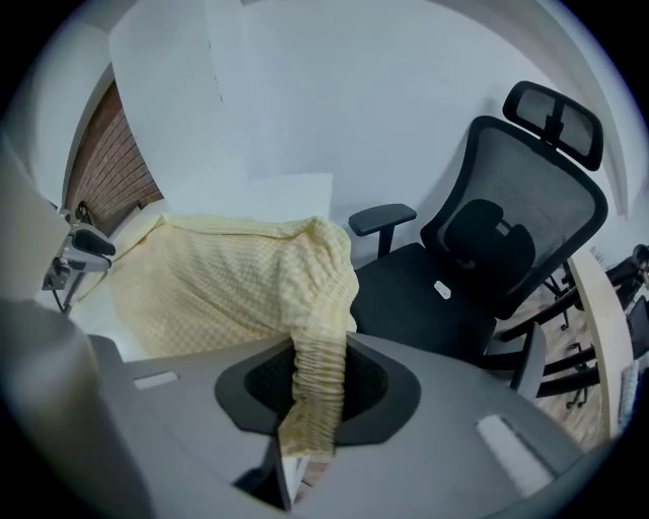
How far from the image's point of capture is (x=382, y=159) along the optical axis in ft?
1.558

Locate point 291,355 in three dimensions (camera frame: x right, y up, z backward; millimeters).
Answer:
(-19, -62, -84)

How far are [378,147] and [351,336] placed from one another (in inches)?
22.72

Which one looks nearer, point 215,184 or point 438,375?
point 438,375

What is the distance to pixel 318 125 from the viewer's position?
40.6cm

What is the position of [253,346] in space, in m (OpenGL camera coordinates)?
(-0.039, -0.051, -0.074)

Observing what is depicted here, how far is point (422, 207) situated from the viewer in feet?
1.950

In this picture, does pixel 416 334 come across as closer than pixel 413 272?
Yes

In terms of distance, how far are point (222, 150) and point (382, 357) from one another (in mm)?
501

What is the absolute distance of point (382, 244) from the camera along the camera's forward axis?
21.90 inches

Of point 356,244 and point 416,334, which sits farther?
point 356,244

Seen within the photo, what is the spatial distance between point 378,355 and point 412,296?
49.1 centimetres

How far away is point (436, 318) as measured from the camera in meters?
0.409

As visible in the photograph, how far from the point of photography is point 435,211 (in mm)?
596

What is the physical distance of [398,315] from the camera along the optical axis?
1.416 feet

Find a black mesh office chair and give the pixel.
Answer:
(487,254)

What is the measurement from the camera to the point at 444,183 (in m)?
0.495

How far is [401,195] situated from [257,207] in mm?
562
